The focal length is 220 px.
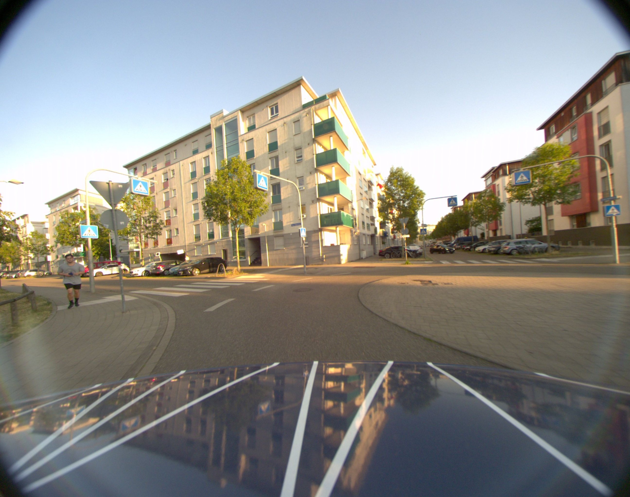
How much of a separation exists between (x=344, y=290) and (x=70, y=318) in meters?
8.50

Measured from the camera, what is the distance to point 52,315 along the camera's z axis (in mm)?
6941

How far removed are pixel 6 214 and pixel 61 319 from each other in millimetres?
9619

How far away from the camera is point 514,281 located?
8.51 metres

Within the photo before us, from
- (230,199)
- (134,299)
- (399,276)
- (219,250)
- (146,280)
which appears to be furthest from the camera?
(219,250)

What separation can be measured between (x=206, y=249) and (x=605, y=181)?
4051 cm

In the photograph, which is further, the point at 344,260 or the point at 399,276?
the point at 344,260

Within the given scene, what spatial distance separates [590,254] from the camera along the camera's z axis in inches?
624

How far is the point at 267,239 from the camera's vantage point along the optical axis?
24103mm

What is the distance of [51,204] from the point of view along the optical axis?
57882mm

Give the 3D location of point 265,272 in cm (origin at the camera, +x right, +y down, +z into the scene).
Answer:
(-419, 176, 1811)

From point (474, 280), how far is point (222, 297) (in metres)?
10.1

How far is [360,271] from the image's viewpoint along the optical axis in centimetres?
1497

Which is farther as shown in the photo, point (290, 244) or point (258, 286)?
point (290, 244)

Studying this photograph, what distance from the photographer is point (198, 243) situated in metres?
29.7

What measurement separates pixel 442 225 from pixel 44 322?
7388 cm

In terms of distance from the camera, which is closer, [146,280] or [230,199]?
[230,199]

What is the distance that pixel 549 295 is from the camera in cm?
610

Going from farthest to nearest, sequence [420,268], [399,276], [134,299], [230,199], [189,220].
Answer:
[189,220]
[230,199]
[420,268]
[399,276]
[134,299]

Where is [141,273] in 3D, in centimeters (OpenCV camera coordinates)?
(-1743, 230, 2208)

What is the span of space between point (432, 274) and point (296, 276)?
26.6ft

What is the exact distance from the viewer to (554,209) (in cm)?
2544

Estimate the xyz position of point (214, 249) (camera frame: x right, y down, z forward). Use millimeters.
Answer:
(-13036, -153, 28346)
